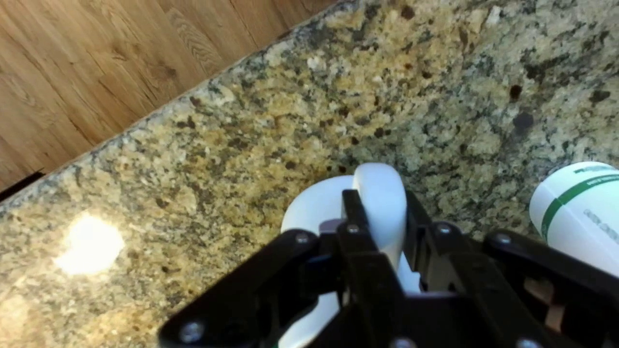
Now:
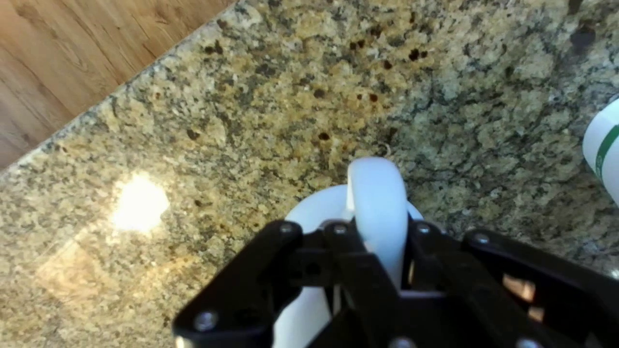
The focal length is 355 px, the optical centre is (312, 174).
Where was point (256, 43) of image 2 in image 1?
[229, 119]
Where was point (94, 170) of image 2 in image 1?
[51, 239]
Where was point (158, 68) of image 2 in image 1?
[127, 140]
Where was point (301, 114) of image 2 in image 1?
[273, 184]
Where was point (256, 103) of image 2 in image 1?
[228, 173]
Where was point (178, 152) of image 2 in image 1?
[145, 220]
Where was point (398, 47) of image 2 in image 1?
[364, 125]
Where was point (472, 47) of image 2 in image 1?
[430, 127]
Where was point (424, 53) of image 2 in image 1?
[388, 131]
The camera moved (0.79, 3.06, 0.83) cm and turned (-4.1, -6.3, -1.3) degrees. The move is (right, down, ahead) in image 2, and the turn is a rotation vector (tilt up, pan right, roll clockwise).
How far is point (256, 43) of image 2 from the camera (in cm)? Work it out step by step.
In image 1: (229, 119)
Lens distortion: small
Without the rotation = (229, 119) rotated by (4.1, 6.3, 1.3) degrees = (270, 93)
Shift in y = 93 - 43 = 50 px
Pixels from centre = 93 - 174 = -81 px
Depth = (focal length · move down - pixels from centre · move ahead) / shift = (355 · 3.06 - (-81) · 0.83) / 50 = (1086.3 - (-67.23)) / 50 = 1153.53 / 50 = 23.1 cm
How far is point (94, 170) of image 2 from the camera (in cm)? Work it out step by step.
In image 1: (51, 239)
Lens distortion: small
Without the rotation = (51, 239) rotated by (4.1, 6.3, 1.3) degrees = (108, 204)
Shift in y = 204 - 170 = 34 px
Pixels from centre = 204 - 174 = 30 px
Depth = (focal length · move down - pixels from centre · move ahead) / shift = (355 · 3.06 - 30 · 0.83) / 34 = (1086.3 - 24.9) / 34 = 1061.4 / 34 = 31.2 cm
